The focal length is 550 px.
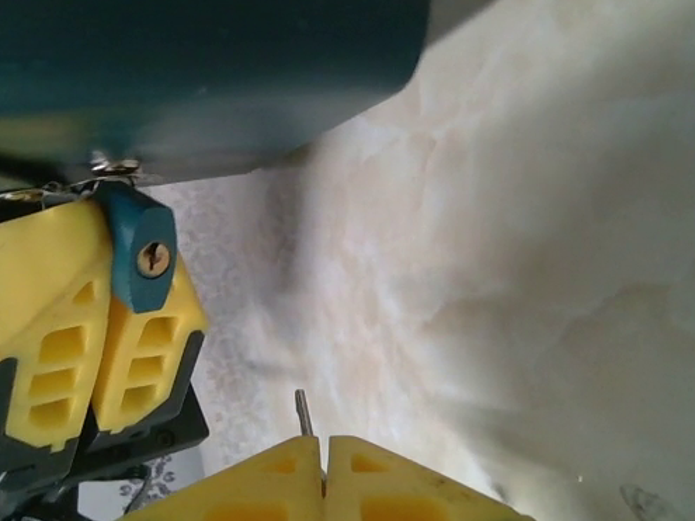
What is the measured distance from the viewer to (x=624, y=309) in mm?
70

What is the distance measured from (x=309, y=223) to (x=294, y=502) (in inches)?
4.30

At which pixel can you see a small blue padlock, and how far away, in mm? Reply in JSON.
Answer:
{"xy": [142, 250], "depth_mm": 121}

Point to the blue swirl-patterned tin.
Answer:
(142, 41)

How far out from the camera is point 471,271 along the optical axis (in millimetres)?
98

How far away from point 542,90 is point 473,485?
0.248 ft

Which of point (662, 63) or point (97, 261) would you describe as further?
point (97, 261)

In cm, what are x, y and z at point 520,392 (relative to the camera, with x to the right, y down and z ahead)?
(2.8, 2.2, 9.2)

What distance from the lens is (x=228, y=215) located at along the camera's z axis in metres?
0.28

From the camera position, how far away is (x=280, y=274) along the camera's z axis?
0.21 meters

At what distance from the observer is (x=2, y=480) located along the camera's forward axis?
0.14 meters

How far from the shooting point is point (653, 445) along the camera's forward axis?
0.228 feet

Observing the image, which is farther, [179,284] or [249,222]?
[249,222]

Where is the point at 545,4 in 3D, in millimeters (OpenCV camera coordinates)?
(26, -33, 72)

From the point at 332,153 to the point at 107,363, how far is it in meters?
0.08

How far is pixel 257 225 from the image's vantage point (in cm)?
22.9

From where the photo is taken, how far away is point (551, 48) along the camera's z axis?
0.240ft

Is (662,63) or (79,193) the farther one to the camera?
(79,193)

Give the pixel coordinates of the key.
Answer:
[302, 409]

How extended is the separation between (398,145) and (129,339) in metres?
0.08
